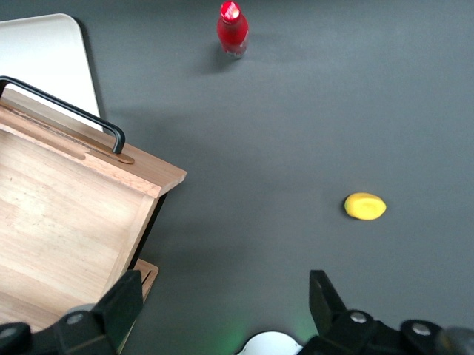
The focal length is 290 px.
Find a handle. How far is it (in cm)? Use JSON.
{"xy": [5, 80], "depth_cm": 33.8}
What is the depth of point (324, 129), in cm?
60.6
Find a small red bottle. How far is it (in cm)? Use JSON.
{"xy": [232, 25], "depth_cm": 41.3}
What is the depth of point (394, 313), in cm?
68.9
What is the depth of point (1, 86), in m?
0.342
